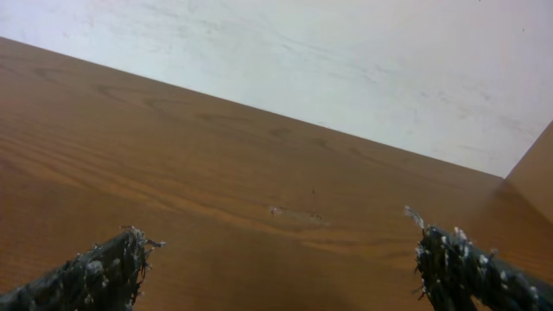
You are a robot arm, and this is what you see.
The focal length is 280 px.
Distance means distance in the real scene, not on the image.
Pixel (349, 172) and pixel (114, 272) sit about 0.448 m from each other.
distance from pixel (482, 276) to pixel (418, 198) is roughly 0.462 m
The distance between the lens and pixel (482, 276) is 0.066 m.
Looking at pixel (349, 172) and pixel (339, 146), the camera sits closer to pixel (349, 172).
The z-distance from the camera to pixel (78, 42) is 0.576 m.
The distance of pixel (339, 146) from pixel (177, 22) is about 0.400 m.
Judging by eye, pixel (114, 272) is 0.081 m from the camera.
From the viewpoint of this photo, pixel (177, 22) is 0.543 m away.
